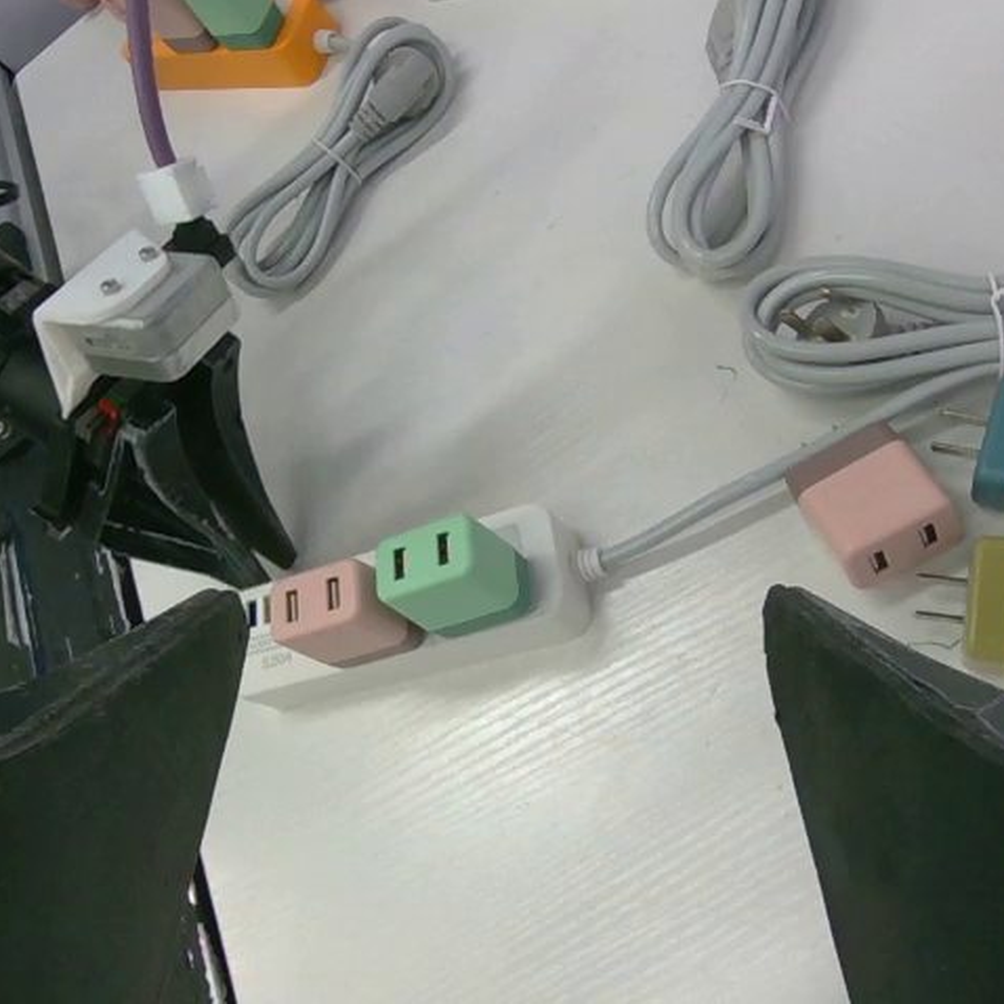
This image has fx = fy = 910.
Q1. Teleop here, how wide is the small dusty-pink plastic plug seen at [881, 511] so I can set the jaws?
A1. 4.0 centimetres

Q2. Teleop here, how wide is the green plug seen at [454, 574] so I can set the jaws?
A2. 5.4 centimetres

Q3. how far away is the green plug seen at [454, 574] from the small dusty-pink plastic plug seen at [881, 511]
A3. 14.5 centimetres

